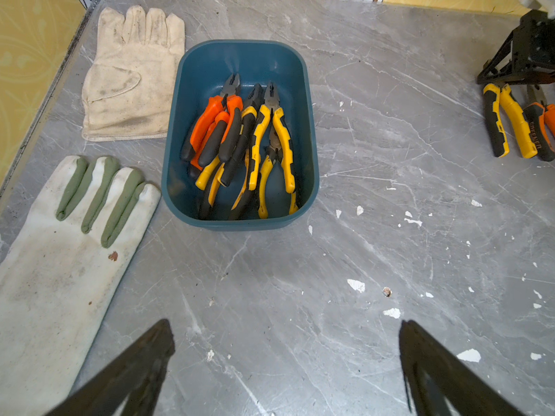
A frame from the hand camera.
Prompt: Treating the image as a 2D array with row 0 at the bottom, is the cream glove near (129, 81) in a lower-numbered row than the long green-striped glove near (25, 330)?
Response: No.

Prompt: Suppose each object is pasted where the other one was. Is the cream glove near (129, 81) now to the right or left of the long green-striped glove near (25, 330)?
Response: Left.

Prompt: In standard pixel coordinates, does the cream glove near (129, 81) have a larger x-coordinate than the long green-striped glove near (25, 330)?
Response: Yes.

